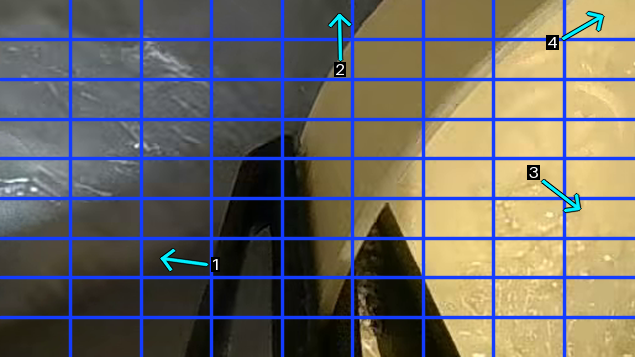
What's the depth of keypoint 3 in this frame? 168 millimetres
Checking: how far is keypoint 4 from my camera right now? 151 millimetres
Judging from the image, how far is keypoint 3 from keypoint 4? 39 millimetres
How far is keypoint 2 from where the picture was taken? 549 millimetres
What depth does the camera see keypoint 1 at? 475 millimetres
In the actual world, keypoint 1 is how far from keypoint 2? 204 millimetres
